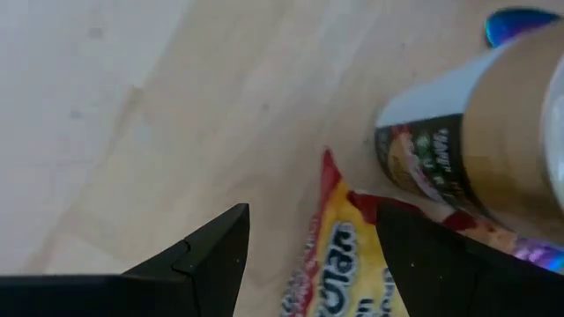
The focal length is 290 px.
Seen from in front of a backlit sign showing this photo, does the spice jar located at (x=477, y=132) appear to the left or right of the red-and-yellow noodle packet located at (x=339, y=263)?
Right.
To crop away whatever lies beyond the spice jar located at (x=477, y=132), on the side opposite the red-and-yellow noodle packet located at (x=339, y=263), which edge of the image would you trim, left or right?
Right.
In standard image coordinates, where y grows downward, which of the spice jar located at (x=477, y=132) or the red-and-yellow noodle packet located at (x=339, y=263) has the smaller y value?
The spice jar.
